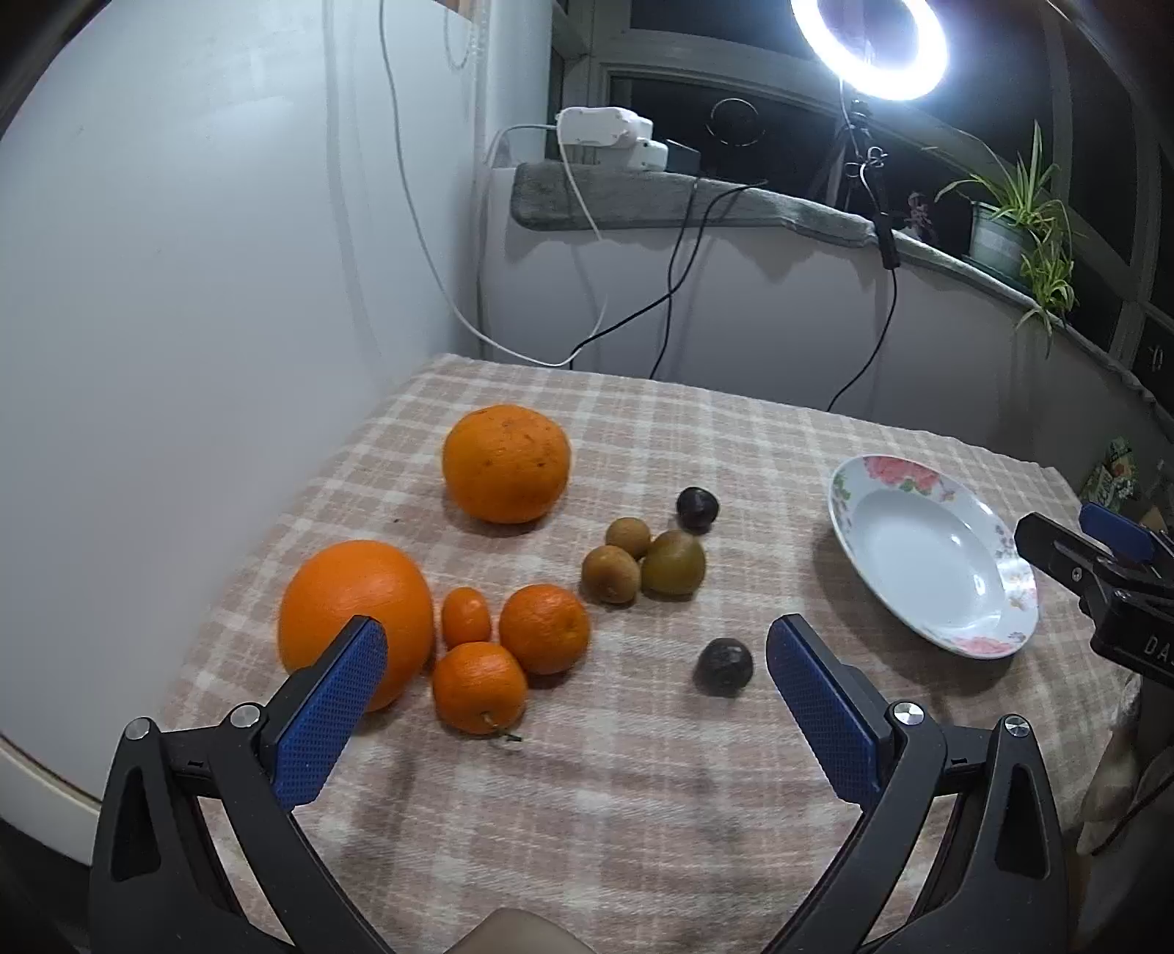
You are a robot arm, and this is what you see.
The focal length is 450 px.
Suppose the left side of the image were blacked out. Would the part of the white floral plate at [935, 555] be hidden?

no

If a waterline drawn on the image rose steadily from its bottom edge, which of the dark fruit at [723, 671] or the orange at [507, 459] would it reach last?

the orange

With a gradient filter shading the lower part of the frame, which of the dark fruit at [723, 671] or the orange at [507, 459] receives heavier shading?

the dark fruit

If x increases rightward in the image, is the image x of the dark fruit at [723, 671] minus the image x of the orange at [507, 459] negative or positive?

positive

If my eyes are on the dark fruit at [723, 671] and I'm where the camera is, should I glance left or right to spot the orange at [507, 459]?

left

